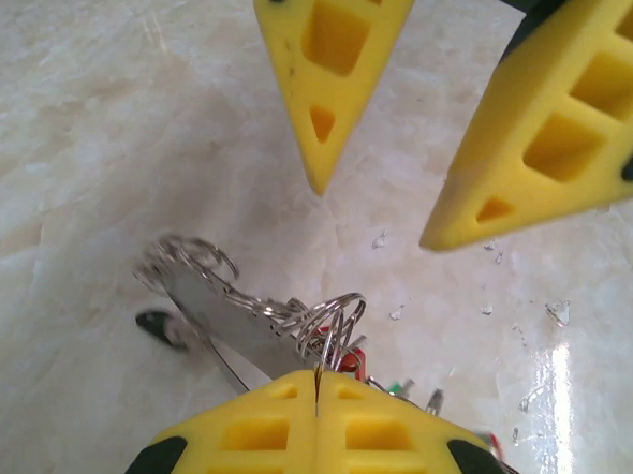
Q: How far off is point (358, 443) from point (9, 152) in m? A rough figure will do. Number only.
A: 0.38
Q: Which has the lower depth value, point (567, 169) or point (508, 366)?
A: point (567, 169)
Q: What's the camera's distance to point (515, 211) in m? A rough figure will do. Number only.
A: 0.08
